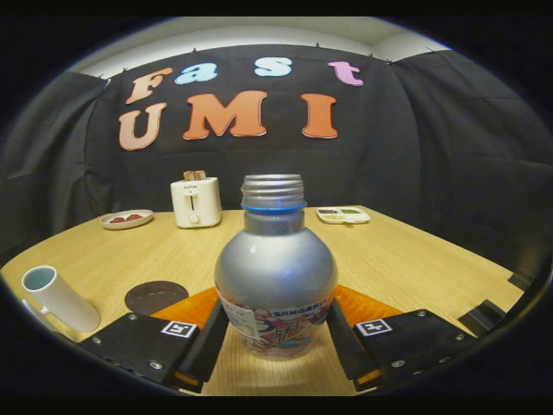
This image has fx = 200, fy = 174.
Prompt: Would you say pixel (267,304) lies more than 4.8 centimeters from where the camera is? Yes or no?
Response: Yes.

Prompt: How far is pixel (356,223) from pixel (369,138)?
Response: 50.3 centimeters.

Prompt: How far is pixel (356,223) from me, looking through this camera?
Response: 58.2 centimeters.

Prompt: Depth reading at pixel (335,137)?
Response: 78.9 centimeters.

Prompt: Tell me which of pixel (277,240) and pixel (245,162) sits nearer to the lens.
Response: Pixel (277,240).

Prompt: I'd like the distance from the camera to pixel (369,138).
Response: 79.1 centimeters.

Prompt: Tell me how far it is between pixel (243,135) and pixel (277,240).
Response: 77.8 centimeters.

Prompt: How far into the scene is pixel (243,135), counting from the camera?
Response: 77.1 centimeters.

